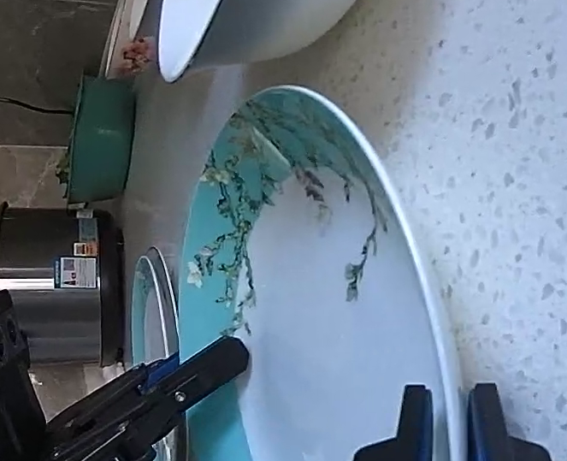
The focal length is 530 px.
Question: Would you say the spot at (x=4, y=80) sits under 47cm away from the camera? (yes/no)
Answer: No

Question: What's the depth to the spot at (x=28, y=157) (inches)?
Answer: 37.6

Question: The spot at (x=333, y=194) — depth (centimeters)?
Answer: 18.1

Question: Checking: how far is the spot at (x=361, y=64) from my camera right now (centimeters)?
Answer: 17.5

